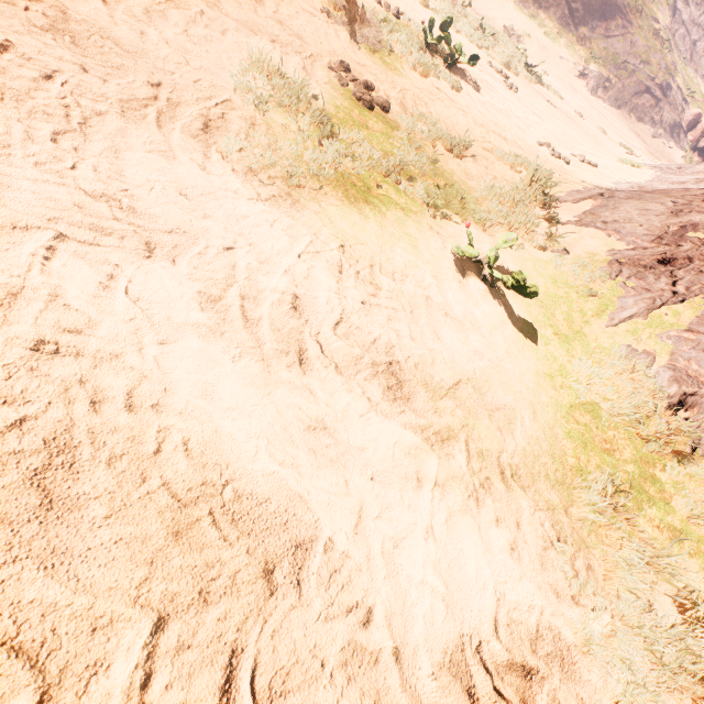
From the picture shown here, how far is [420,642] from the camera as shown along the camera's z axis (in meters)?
1.19

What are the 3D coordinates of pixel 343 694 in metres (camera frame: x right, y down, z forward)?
(-0.02, 0.99, 1.02)

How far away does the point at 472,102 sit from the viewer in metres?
6.30

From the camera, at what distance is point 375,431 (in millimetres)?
1557

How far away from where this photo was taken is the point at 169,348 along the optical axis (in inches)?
53.6

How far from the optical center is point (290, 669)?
1.01 m

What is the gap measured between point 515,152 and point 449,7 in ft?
44.0

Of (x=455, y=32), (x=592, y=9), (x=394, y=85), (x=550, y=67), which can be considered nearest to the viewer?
(x=394, y=85)

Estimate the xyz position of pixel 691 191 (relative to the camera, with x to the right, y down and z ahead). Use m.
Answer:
(4.40, -2.08, 4.57)

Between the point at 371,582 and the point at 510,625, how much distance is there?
64 centimetres

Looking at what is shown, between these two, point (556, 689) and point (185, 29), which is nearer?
point (556, 689)

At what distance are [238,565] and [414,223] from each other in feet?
8.36

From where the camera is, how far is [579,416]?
2389 mm

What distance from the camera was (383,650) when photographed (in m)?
1.12

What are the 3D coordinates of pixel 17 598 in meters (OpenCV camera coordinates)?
(-0.81, 0.60, 0.85)

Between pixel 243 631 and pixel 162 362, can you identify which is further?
pixel 162 362

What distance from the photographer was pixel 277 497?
1242mm

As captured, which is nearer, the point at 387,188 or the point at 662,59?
the point at 387,188

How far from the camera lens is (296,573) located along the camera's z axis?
1152 millimetres

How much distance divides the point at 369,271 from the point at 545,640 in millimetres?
1942

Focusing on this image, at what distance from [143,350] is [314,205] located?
1.50m

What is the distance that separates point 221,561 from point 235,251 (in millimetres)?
1365

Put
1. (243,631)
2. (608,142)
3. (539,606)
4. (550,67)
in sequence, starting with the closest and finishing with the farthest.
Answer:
(243,631), (539,606), (608,142), (550,67)
